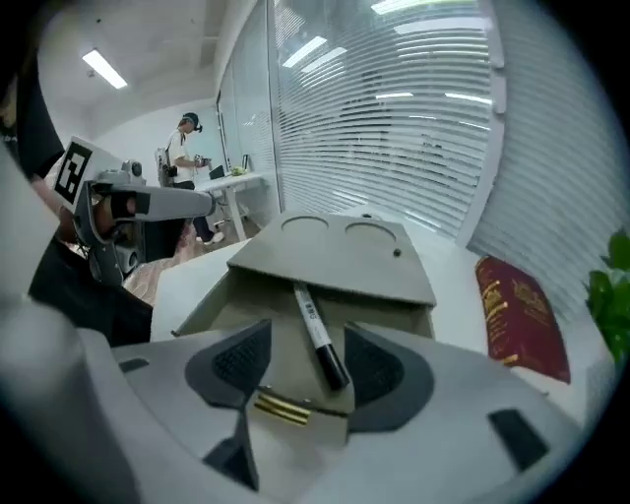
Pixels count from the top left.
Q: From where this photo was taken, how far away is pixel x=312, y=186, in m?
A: around 0.708 meters
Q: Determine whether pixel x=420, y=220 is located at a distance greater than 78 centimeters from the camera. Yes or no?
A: no
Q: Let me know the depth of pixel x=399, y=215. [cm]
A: around 41.7 centimeters
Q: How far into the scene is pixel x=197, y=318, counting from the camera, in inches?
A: around 4.9 inches
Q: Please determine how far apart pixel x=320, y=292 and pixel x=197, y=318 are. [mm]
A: around 145 millimeters
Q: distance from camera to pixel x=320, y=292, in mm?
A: around 184 millimeters
